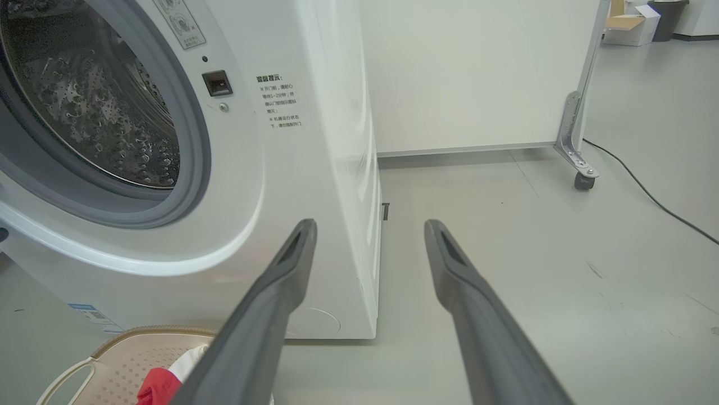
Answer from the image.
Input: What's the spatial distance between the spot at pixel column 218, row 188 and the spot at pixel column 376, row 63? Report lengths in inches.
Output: ~21.5 inches
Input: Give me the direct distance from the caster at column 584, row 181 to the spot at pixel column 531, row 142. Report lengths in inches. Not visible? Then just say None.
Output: ~6.9 inches
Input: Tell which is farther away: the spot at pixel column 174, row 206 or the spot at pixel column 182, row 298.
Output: The spot at pixel column 182, row 298
